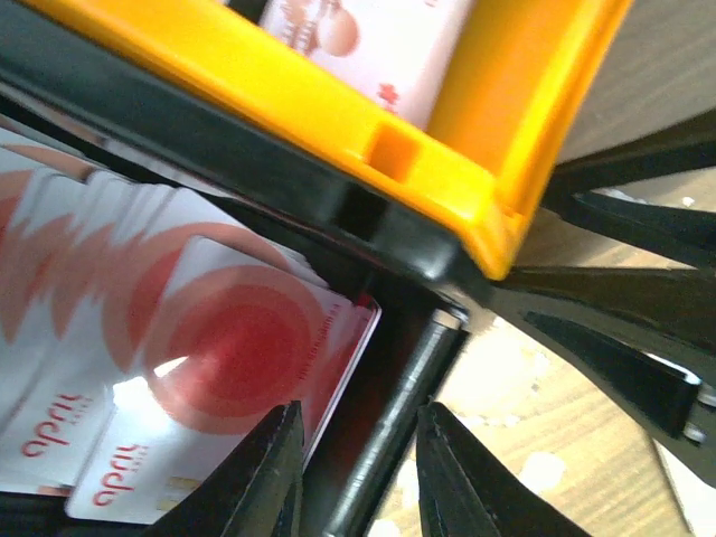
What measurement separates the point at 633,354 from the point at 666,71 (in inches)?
4.58

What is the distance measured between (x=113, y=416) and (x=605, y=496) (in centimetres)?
19.6

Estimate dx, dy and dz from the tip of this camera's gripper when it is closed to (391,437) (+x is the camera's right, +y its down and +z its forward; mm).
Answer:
(8, 9, 21)

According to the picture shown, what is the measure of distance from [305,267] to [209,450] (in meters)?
0.06

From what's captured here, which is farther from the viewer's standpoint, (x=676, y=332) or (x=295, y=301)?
(x=295, y=301)

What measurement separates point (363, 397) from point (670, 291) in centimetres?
7.9

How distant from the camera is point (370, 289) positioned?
13.3 cm

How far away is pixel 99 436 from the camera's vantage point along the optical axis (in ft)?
0.37

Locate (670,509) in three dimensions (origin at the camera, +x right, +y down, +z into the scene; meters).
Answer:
(0.144, 0.108, 0.199)

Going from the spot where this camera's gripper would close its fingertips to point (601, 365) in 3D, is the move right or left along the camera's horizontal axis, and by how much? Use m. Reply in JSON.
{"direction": "right", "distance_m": 0.068}

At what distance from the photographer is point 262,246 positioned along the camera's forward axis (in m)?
0.12

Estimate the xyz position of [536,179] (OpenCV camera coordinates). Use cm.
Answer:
(4.7, -2.4, 11.4)

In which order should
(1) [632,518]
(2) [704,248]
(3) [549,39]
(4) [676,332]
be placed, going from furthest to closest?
(1) [632,518]
(2) [704,248]
(3) [549,39]
(4) [676,332]

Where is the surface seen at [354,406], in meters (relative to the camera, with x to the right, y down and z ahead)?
(-0.001, 0.039, 0.127)

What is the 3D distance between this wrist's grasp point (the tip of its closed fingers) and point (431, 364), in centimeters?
2.8

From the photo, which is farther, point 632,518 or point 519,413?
point 632,518

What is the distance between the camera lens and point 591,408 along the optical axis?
179 millimetres

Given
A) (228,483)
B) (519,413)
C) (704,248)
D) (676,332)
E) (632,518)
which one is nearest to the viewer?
(228,483)

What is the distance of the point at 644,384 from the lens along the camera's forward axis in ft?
0.39

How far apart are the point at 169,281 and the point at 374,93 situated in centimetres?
7.8

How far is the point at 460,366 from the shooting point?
0.16 metres

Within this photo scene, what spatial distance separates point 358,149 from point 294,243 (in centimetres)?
6.4

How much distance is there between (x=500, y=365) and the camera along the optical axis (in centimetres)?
16.6

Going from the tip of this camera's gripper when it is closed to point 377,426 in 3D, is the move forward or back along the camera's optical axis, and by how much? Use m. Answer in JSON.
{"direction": "forward", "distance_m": 0.021}

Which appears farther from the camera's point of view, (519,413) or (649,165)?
(519,413)

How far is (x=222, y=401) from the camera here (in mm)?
122

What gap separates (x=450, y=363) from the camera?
0.385ft
